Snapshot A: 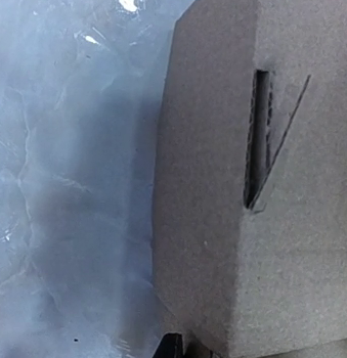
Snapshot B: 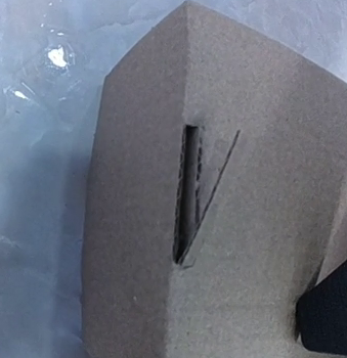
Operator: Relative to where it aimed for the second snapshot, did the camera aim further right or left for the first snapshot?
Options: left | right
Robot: left
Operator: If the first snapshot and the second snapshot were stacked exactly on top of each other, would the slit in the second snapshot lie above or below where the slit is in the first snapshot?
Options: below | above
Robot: below
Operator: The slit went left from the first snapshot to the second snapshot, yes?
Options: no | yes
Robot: yes
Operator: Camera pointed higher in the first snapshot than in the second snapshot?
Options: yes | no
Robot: no
